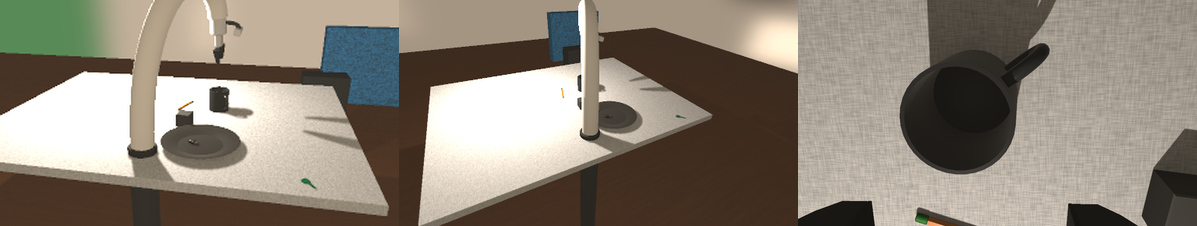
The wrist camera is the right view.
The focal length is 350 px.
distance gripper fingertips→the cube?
21.9 cm
